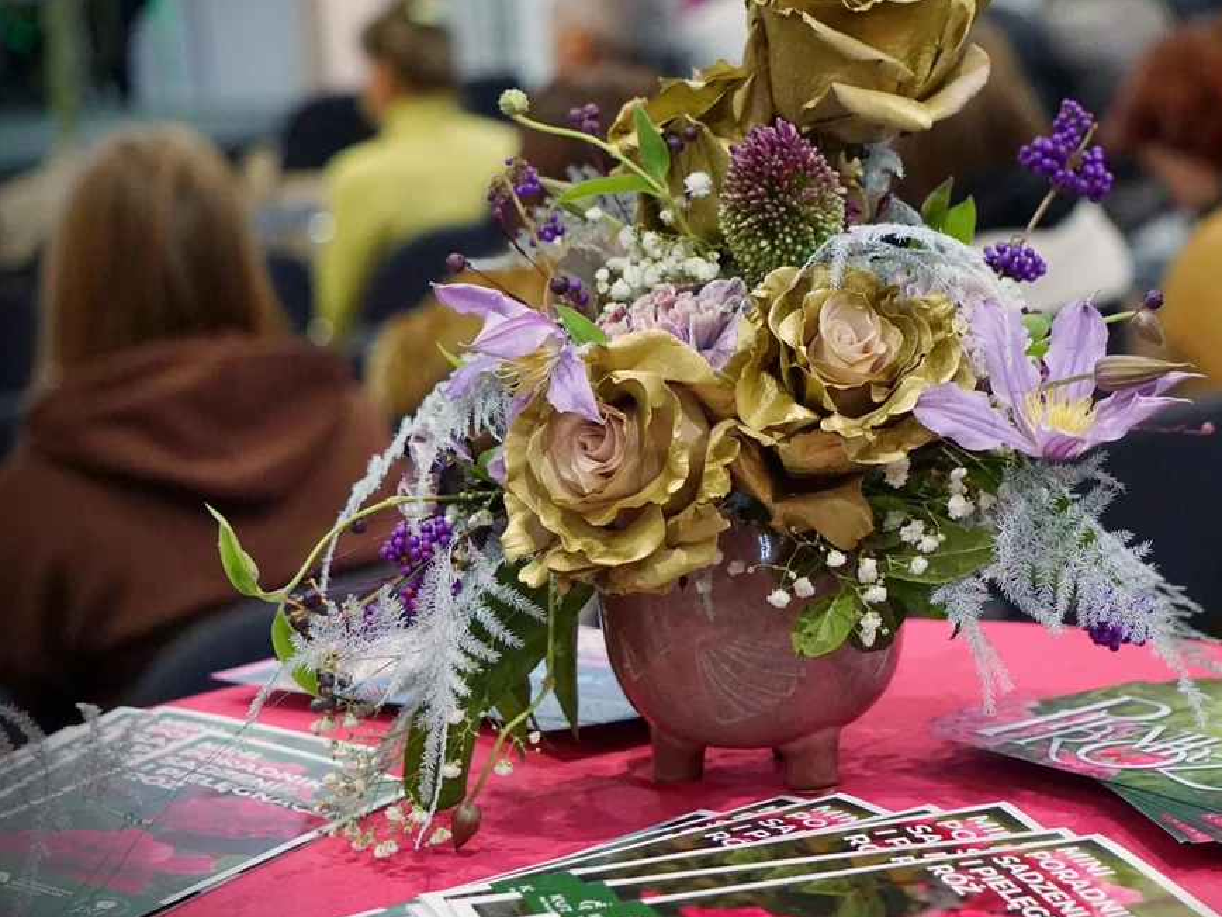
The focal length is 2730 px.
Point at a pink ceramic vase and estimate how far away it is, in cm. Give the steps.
Location: (738, 668)
Endpoints: (602, 611), (854, 716)
Size in the image = √((854 - 602)² + (716 - 611)²) = 273 px
True size ≈ 13.4 cm
Distance = focal length × true size / size in the image = 2730 × 13.4 / 273 = 134.0 cm
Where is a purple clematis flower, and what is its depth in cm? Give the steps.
Location: (1038, 401)
Endpoints: (920, 398), (1193, 377)
Size in the image = √((1193 - 920)² + (398 - 377)²) = 274 px
True size ≈ 12.7 cm
Distance = focal length × true size / size in the image = 2730 × 12.7 / 274 = 126.5 cm
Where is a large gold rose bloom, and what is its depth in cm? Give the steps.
Location: (835, 388)
Endpoints: (781, 525), (879, 280)
Size in the image = √((879 - 781)² + (525 - 280)²) = 264 px
True size ≈ 12.1 cm
Distance = focal length × true size / size in the image = 2730 × 12.1 / 264 = 125.1 cm
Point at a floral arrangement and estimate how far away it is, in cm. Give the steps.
Location: (743, 391)
Endpoints: (318, 703), (1093, 125)
Size in the image = √((1093 - 318)² + (703 - 125)²) = 967 px
True size ≈ 45.5 cm
Distance = focal length × true size / size in the image = 2730 × 45.5 / 967 = 128.5 cm
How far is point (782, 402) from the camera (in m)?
1.244
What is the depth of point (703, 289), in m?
1.307
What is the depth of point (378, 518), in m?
1.341
